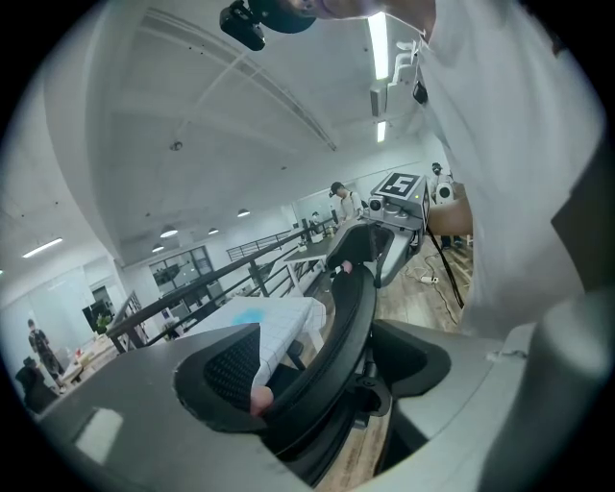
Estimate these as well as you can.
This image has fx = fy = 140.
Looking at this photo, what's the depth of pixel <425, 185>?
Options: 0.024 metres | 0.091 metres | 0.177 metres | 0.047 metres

0.177 metres

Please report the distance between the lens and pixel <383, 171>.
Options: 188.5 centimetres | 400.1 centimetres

400.1 centimetres

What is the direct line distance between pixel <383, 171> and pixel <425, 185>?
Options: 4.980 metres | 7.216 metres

4.980 metres

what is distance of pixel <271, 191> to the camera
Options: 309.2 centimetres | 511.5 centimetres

511.5 centimetres

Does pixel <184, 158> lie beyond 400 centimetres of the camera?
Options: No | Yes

No

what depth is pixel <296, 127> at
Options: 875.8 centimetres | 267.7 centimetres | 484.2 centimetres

267.7 centimetres

